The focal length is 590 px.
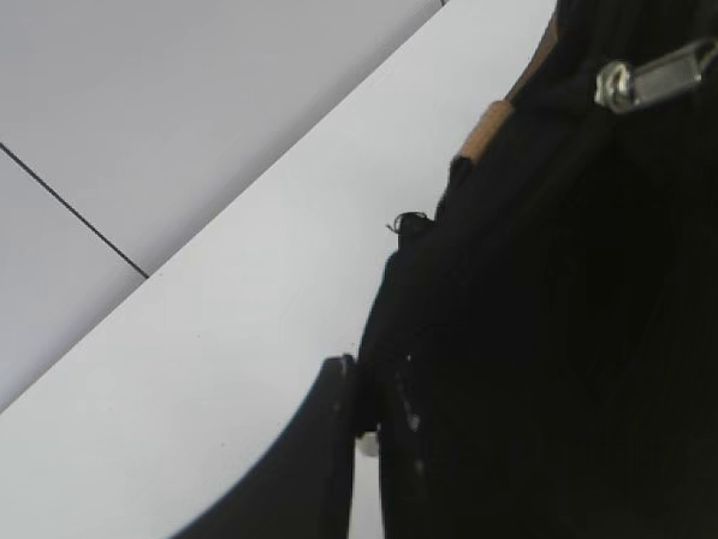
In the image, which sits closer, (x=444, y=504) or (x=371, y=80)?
(x=444, y=504)

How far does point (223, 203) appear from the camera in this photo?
474 millimetres

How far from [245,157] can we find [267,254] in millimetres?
108

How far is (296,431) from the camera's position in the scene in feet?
0.296

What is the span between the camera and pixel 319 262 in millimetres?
394

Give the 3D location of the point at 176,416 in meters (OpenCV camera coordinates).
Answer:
(-0.111, 0.089, 0.363)

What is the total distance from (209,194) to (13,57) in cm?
16.6

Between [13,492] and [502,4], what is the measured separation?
0.501 metres

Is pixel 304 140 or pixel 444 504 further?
pixel 304 140

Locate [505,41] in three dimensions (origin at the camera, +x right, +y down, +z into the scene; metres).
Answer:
(0.115, -0.179, 0.459)

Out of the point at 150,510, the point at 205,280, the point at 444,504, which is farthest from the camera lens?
the point at 205,280

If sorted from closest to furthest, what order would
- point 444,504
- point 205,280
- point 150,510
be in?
point 444,504, point 150,510, point 205,280

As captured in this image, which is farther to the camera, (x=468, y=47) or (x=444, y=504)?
(x=468, y=47)

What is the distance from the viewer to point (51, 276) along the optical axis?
1.388 feet

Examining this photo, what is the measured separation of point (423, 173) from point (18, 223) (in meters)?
0.270

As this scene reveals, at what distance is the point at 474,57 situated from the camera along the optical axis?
0.460 metres

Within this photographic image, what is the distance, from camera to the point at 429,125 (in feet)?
1.421

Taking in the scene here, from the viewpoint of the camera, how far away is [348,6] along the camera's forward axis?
0.476 metres

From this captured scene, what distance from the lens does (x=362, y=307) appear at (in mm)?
364

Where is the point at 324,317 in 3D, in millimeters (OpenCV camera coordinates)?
(-22, 30, 369)

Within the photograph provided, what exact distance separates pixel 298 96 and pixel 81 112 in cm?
17.3

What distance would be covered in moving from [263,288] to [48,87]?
0.179m

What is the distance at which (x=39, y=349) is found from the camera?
1.425 feet
